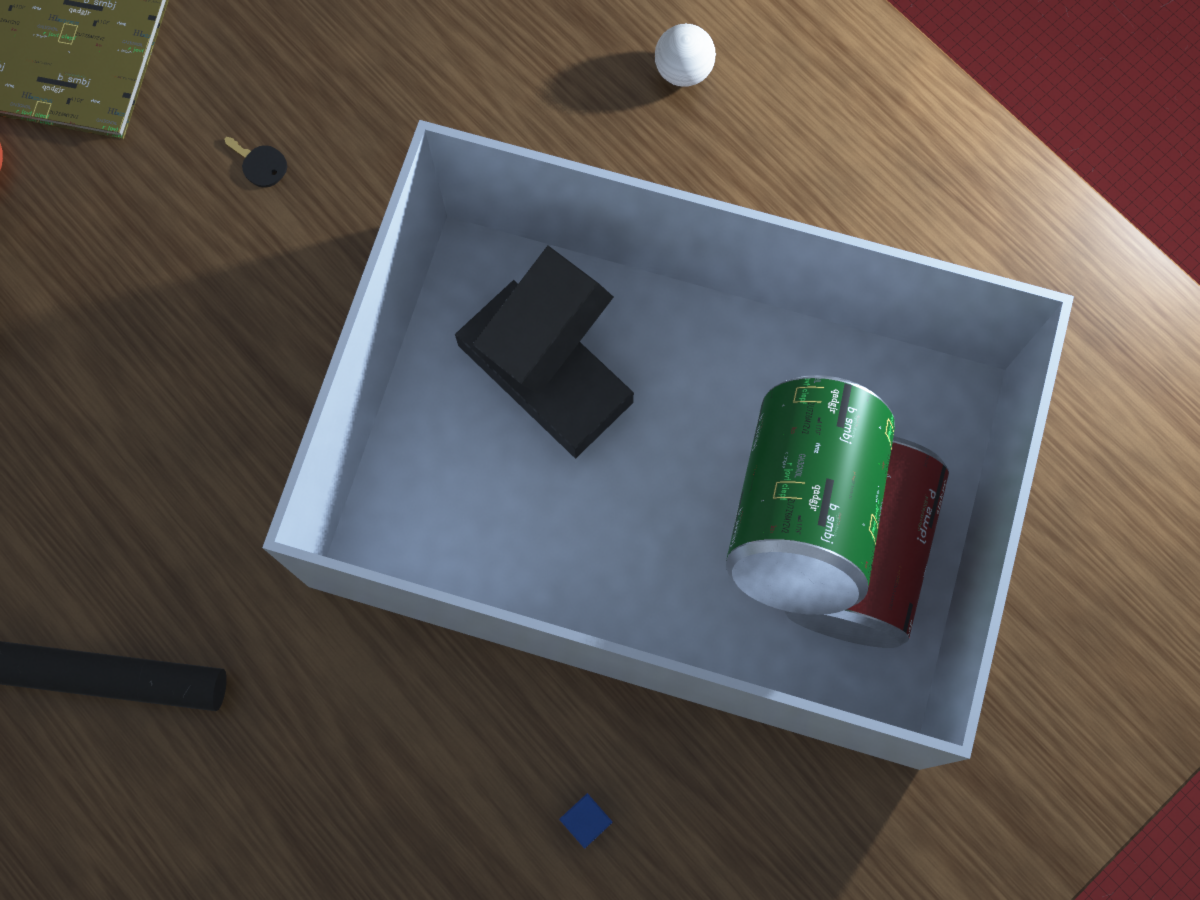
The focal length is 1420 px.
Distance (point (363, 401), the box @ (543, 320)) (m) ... 0.12
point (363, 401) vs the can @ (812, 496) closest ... can @ (812, 496)
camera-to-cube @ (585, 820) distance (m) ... 0.80
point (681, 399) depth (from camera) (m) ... 0.89
